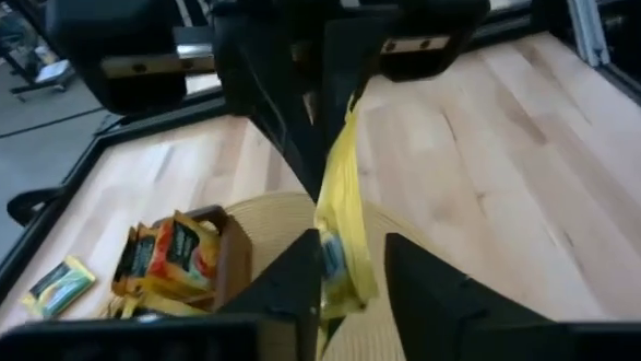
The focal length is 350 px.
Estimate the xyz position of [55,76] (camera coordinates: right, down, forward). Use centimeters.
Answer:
(-258.3, -101.5, 345.2)

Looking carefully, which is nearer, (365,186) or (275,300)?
(275,300)

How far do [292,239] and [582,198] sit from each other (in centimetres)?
26.5

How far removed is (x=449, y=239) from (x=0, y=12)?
4804 millimetres

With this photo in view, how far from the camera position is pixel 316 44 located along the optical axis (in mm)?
169

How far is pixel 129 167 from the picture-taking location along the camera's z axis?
54.4cm

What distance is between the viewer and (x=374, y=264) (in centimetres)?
31.1

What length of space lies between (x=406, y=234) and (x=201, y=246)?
0.605ft

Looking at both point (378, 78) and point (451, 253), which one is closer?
point (451, 253)

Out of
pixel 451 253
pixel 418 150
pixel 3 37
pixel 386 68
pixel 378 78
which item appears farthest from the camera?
pixel 3 37

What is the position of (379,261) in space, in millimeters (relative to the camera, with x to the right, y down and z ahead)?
(52, 72, 310)

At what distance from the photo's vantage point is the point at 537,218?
297mm

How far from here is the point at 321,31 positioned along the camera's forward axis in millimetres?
165

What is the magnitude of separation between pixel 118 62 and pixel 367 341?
239mm

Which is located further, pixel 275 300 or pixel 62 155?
pixel 62 155

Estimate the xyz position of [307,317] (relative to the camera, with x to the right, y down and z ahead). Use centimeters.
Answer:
(-0.3, 2.7, 6.8)

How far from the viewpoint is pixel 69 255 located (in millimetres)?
433

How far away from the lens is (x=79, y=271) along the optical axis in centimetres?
40.4

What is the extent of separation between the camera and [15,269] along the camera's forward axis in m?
0.431

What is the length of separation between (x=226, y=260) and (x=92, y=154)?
0.421m

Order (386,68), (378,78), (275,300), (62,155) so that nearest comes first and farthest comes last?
(275,300), (386,68), (378,78), (62,155)

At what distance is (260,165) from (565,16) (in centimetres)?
44.6

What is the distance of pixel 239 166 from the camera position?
0.469m
